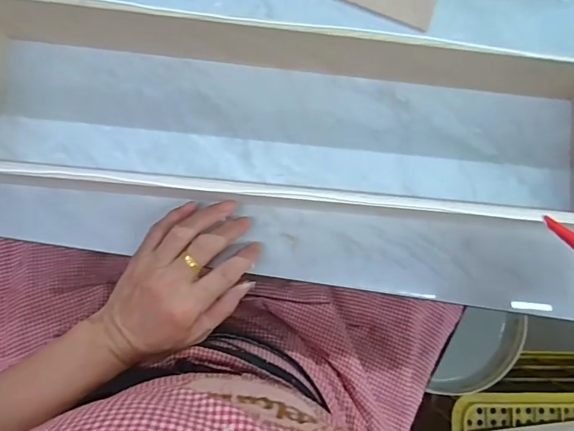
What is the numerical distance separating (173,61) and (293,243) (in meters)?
0.208

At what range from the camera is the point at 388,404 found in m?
0.457

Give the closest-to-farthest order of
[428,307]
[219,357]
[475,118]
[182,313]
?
1. [182,313]
2. [219,357]
3. [475,118]
4. [428,307]

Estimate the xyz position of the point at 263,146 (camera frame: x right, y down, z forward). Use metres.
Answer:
(-0.022, -0.065, 0.399)

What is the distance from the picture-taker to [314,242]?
39.5 centimetres

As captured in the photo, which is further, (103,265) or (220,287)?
(103,265)

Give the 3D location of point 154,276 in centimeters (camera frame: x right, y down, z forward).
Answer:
(-10.5, 4.8, 34.1)

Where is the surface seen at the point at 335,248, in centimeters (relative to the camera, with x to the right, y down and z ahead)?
(4.5, 3.0, 39.8)

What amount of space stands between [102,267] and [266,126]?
0.876ft

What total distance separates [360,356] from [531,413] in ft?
1.785

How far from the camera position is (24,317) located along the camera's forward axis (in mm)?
465

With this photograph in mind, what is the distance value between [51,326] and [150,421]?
0.325 meters

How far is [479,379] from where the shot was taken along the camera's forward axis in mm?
745

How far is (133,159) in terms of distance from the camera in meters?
0.396

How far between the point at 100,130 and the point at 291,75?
0.616ft

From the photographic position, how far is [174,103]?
0.399m

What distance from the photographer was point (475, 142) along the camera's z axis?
0.417 meters

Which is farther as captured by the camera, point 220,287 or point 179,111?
point 179,111

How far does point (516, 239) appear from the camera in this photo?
414 millimetres

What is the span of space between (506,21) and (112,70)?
39.2cm

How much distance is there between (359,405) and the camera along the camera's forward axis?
437 mm

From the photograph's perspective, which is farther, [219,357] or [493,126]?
[493,126]

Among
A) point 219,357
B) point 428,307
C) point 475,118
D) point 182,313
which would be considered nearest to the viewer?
point 182,313
